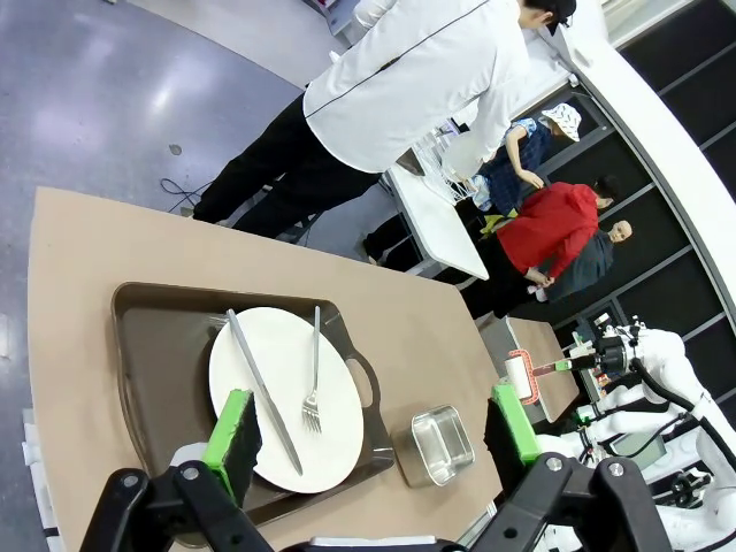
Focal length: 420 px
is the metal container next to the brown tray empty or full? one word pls Empty
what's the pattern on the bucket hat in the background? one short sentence The hat is white with blue blotchy markings.
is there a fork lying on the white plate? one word Yes
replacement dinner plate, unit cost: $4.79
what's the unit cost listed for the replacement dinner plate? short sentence The replacement dinner plate costs $4.79.
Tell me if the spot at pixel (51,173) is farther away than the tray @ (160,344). Yep
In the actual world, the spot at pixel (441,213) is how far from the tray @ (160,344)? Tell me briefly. Looks like 4.5 feet.
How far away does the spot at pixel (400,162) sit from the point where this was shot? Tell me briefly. About 5.0 feet.
